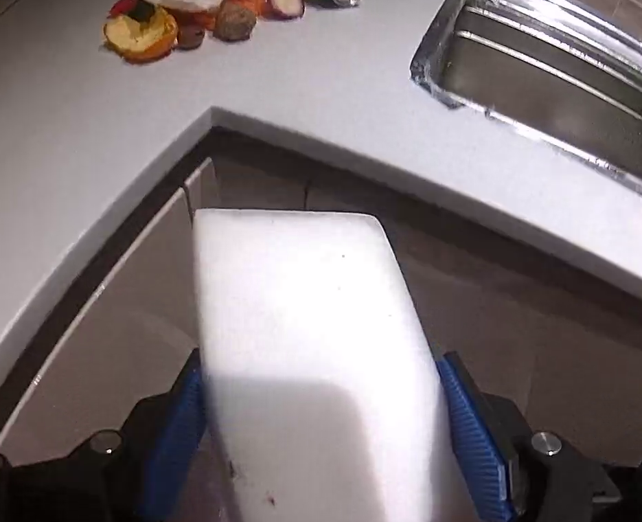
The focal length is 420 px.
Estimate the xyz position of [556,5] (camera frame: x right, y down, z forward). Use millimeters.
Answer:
(399, -433, 542)

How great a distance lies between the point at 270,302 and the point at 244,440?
0.039 m

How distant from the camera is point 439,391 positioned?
104mm

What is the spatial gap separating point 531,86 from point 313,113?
1.643 feet

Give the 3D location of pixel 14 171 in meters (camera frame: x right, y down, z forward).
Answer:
(-0.197, -0.057, 0.216)

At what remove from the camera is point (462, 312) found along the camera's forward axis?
33.7 cm

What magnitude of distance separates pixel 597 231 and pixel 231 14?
32.5 cm

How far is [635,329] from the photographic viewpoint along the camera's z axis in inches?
10.39

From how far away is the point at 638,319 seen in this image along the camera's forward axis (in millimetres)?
255

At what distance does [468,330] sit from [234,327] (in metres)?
0.291

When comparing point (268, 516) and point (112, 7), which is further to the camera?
point (112, 7)

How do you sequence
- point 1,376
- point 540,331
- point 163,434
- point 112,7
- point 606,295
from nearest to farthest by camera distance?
point 163,434 < point 1,376 < point 606,295 < point 540,331 < point 112,7

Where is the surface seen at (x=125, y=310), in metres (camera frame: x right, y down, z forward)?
(-0.136, 0.034, 0.274)

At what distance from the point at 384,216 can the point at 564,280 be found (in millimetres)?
138

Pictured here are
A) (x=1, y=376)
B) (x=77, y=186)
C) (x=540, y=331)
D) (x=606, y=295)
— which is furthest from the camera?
(x=540, y=331)

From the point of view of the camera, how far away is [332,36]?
346 millimetres

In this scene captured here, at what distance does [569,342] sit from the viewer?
30.7 centimetres

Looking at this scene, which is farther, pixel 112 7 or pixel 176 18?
pixel 112 7

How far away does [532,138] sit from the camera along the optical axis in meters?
0.287

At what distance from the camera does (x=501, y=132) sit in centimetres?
28.3

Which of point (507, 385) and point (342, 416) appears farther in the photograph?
point (507, 385)

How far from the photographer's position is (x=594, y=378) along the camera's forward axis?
12.84 inches

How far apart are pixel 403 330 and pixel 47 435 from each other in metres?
0.240
